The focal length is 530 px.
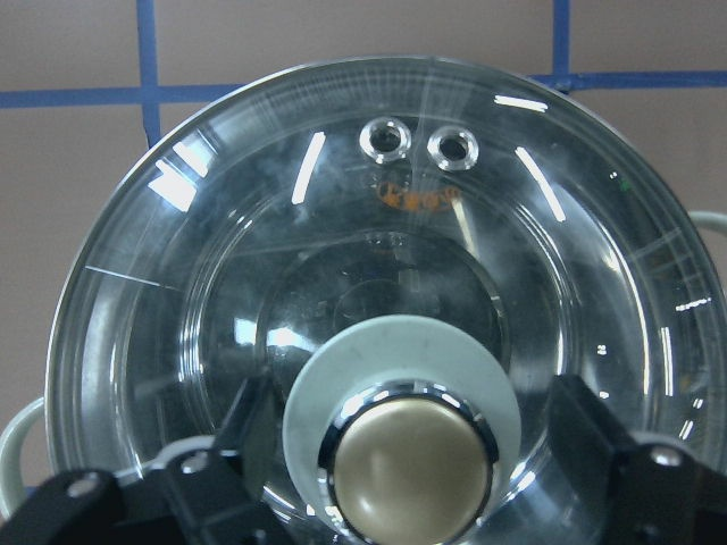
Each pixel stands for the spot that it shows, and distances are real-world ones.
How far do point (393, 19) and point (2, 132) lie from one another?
23.7 cm

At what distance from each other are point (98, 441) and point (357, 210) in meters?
0.123

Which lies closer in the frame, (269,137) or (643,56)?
(269,137)

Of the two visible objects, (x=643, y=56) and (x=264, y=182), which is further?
(x=643, y=56)

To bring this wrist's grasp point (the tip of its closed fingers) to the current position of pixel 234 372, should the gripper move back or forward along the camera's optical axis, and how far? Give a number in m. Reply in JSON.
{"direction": "forward", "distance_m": 0.036}

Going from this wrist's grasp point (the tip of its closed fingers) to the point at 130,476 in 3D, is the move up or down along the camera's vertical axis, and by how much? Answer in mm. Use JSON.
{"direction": "down", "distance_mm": 36}

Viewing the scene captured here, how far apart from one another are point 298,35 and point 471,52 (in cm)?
10.2

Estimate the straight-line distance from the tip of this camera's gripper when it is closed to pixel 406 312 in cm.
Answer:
3.7

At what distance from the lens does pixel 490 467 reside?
12.3 centimetres

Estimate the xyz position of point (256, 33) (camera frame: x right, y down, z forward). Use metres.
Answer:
(-0.068, -0.137, 0.307)

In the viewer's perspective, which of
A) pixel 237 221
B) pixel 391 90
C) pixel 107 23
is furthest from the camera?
pixel 107 23

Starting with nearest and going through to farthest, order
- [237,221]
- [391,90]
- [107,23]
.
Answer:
[391,90] < [237,221] < [107,23]

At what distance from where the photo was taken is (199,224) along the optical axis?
7.36 inches

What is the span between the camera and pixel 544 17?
310 millimetres

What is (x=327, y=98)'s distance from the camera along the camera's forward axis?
0.174 m

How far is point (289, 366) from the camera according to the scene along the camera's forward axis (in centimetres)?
18.8

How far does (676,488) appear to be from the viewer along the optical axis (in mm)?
93

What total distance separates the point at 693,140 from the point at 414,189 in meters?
0.226

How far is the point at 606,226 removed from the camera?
7.08 inches

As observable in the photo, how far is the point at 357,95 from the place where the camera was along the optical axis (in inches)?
6.81

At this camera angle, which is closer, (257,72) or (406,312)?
(406,312)

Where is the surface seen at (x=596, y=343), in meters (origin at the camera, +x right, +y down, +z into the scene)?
(0.084, 0.027, 0.200)

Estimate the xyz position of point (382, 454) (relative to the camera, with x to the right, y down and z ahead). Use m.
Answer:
(0.002, 0.042, 0.121)

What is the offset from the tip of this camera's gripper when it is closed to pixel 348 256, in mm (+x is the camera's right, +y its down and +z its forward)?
(-20, -44, 32)

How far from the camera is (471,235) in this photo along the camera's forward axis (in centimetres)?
19.0

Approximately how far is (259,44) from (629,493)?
0.296 m

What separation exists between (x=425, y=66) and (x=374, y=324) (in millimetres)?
90
